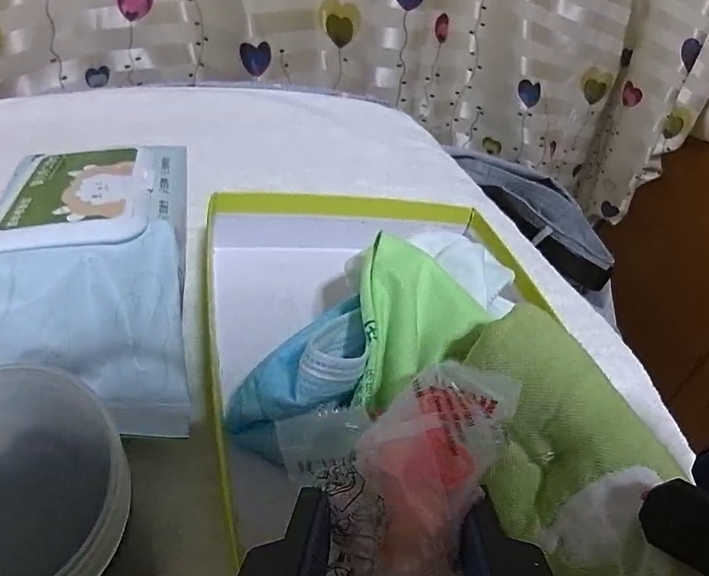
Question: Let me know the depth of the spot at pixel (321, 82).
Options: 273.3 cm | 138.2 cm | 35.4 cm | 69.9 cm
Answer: 69.9 cm

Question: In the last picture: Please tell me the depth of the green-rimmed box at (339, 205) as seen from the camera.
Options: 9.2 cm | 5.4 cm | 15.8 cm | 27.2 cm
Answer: 27.2 cm

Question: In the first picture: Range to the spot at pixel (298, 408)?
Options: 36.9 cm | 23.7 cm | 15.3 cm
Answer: 15.3 cm

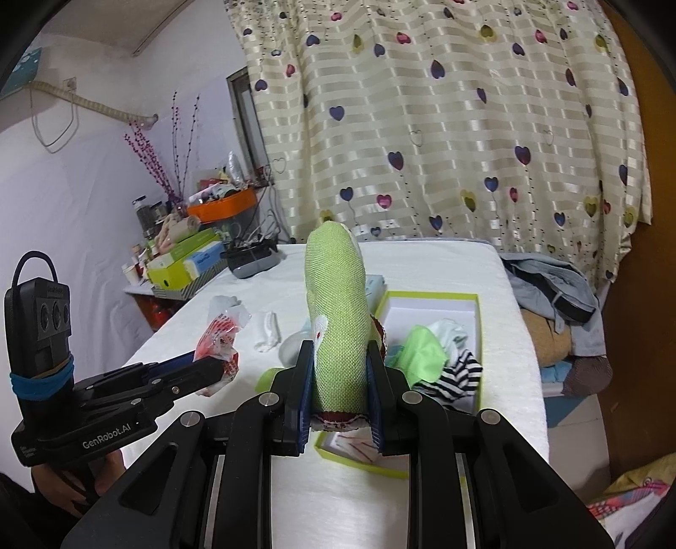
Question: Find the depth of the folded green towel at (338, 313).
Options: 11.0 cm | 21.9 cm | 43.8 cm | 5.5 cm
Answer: 11.0 cm

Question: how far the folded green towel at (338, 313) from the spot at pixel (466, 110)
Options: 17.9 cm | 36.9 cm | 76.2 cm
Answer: 76.2 cm

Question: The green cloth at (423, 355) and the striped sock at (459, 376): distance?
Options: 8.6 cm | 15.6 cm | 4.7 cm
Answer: 4.7 cm

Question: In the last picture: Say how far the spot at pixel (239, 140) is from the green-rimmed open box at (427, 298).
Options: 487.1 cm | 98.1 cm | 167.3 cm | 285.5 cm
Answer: 98.1 cm

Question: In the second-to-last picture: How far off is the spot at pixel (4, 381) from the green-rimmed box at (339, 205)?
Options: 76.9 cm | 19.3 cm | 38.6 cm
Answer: 19.3 cm

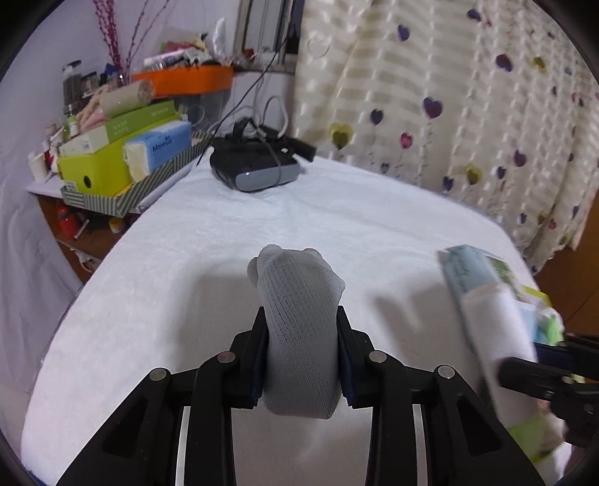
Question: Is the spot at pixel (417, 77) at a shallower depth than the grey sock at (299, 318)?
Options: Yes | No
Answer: No

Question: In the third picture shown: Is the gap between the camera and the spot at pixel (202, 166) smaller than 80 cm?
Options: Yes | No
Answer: Yes

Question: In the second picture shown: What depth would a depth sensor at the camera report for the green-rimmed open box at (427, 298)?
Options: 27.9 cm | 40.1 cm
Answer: 40.1 cm

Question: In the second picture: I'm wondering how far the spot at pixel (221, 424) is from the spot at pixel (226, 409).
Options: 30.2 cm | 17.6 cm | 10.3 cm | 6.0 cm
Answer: 30.2 cm

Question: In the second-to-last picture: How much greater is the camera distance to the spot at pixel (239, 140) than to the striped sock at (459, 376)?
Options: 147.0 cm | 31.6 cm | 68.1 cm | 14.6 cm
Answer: 68.1 cm

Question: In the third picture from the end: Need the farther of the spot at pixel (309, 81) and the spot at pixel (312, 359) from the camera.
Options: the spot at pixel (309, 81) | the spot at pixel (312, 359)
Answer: the spot at pixel (309, 81)

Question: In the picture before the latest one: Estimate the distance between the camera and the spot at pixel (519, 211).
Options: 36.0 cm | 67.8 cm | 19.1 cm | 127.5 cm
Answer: 67.8 cm

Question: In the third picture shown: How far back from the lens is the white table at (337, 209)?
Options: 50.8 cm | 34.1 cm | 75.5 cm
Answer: 34.1 cm

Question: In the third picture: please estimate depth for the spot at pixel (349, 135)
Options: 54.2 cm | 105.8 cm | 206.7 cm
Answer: 54.2 cm

